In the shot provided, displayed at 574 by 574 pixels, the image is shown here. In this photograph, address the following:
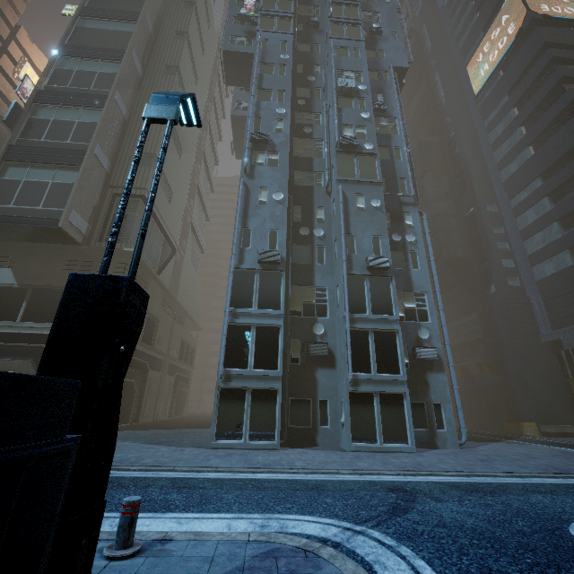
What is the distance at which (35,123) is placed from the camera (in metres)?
22.0

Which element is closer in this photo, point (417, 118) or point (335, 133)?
point (335, 133)

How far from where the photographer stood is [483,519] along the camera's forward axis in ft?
17.5

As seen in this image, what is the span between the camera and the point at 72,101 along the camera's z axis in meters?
22.8

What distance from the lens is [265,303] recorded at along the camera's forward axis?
14953 millimetres

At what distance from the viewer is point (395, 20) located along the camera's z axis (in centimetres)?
2830

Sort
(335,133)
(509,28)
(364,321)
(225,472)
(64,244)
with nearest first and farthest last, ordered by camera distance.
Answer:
1. (225,472)
2. (364,321)
3. (335,133)
4. (64,244)
5. (509,28)

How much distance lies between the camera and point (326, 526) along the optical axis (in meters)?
4.83

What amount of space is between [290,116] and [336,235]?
386 inches

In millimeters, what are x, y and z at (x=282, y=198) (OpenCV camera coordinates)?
(-299, -5348, 17375)

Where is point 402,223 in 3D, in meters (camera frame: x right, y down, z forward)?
(7.67, -4.21, 19.11)

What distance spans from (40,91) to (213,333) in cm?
6066

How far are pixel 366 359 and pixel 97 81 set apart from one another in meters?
30.6

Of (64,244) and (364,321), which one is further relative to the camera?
(64,244)

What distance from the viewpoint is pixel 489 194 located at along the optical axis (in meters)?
32.2

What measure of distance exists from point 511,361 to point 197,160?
41.8 m

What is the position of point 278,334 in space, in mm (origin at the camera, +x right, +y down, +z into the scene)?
(-427, 2362, 14398)

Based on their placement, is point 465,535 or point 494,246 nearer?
point 465,535

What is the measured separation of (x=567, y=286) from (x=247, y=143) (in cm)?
2859

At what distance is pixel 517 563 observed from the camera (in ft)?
12.6

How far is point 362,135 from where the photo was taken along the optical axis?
20.0m

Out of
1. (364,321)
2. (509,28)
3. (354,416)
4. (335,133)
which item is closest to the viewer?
(354,416)

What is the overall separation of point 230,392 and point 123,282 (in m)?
11.5
